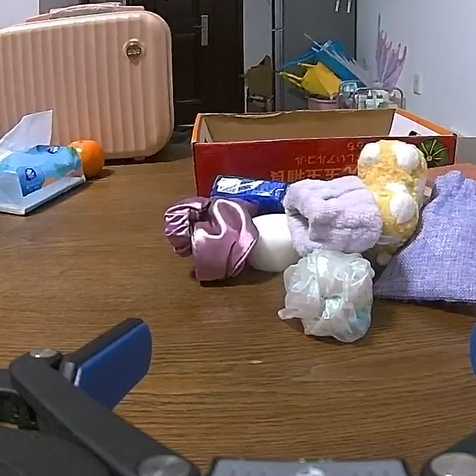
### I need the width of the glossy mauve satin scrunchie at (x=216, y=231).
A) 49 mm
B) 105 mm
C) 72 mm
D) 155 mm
C)

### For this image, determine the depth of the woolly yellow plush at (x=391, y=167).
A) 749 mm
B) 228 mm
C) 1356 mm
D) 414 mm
D)

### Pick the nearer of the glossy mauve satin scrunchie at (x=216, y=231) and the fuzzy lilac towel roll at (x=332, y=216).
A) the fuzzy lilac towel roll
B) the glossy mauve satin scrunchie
A)

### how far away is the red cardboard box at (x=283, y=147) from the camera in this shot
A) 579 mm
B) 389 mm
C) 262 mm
A)

